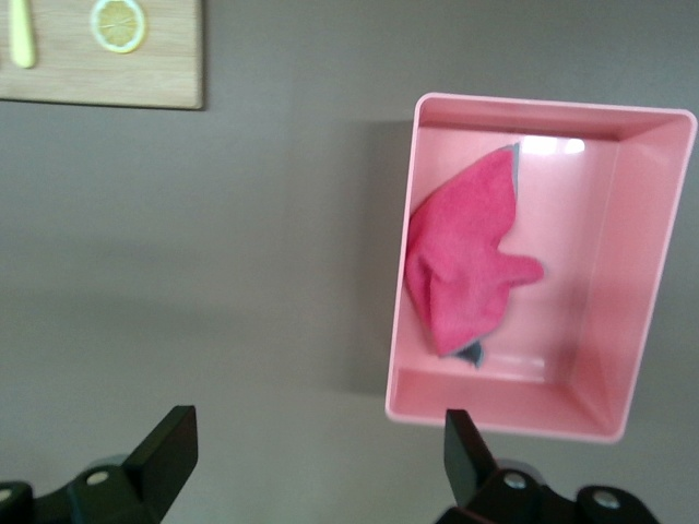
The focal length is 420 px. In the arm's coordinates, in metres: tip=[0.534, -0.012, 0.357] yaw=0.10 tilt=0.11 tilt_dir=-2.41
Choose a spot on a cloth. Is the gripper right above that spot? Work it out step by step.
Cloth: at (459, 268)
Spot straight below the gripper: (366, 259)
Error right in the image ≈ 0.103 m
Error up in the image ≈ -0.002 m
Image right, in the arm's axes = (cos(yaw), sin(yaw)) = (cos(0.10), sin(0.10)) = (0.995, 0.100)
Image up, in the arm's axes = (-sin(yaw), cos(yaw)) = (-0.100, 0.995)
Move = error right * image right + error up * image up = 0.103 * (0.995, 0.100) + (-0.002) * (-0.100, 0.995) = (0.103, 0.008) m
New position = tip + move = (0.534, -0.012) + (0.103, 0.008) = (0.637, -0.004) m
Distance to move = sqrt(0.103^2 + 0.008^2) = 0.103 m
Lined up (within 0.02 m)? 0.103 >= 0.02, so no
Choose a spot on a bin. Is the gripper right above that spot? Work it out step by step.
Bin: at (646, 272)
Spot straight below the gripper: (366, 259)
Error right in the image ≈ 0.272 m
Error up in the image ≈ 0.004 m
Image right, in the arm's axes = (cos(yaw), sin(yaw)) = (cos(0.10), sin(0.10)) = (0.995, 0.100)
Image up, in the arm's axes = (-sin(yaw), cos(yaw)) = (-0.100, 0.995)
Move = error right * image right + error up * image up = 0.272 * (0.995, 0.100) + 0.004 * (-0.100, 0.995) = (0.270, 0.031) m
New position = tip + move = (0.534, -0.012) + (0.270, 0.031) = (0.804, 0.019) m
Distance to move = sqrt(0.270^2 + 0.031^2) = 0.272 m
Lined up (within 0.02 m)? 0.272 >= 0.02, so no
